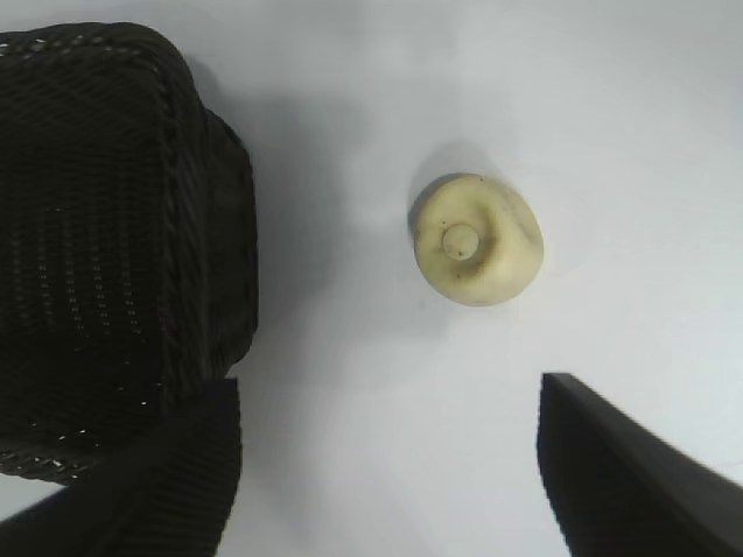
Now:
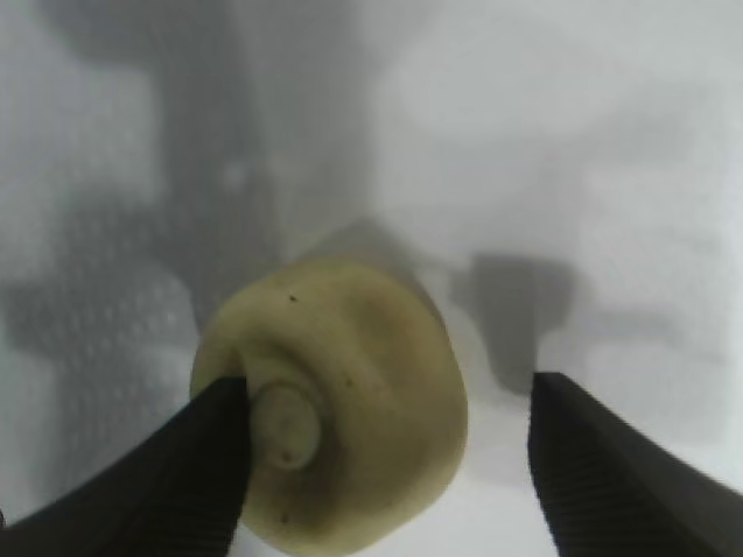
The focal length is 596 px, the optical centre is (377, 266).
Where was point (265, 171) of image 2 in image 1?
[453, 144]
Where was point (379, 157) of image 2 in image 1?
[512, 143]
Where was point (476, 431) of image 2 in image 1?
[542, 283]
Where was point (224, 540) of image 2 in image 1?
on the gripper
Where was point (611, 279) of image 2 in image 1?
[619, 209]
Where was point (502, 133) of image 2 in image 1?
[574, 137]
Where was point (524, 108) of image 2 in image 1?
[586, 126]
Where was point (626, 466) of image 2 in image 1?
on the gripper
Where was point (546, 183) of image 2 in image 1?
[592, 162]
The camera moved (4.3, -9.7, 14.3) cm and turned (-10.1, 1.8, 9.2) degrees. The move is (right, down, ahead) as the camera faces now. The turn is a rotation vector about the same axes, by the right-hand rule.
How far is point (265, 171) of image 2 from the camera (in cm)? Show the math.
Same point in image 1: (453, 144)
Lens distortion: small
With the camera's turn undone = (453, 144) rotated by (10.1, -1.8, -9.2) degrees = (408, 20)
Disparity in y = 20 − 171 = -151 px
Pixels from centre = 20 − 266 = -246 px
Depth = (focal length × move down − pixels from centre × move ahead) / disparity = (596 × (-9.7) − (-246) × 14.3) / (-151) = (-5781.2 − (-3517.8)) / (-151) = -2263.4 / (-151) = 15.0 cm
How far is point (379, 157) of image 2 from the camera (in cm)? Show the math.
Same point in image 1: (512, 143)
Lens distortion: small
With the camera's turn undone = (512, 143) rotated by (10.1, -1.8, -9.2) degrees = (468, 10)
Disparity in y = 10 − 157 = -147 px
Pixels from centre = 10 − 266 = -256 px
Depth = (focal length × move down − pixels from centre × move ahead) / disparity = (596 × (-9.7) − (-256) × 14.3) / (-147) = (-5781.2 − (-3660.8)) / (-147) = -2120.4 / (-147) = 14.4 cm
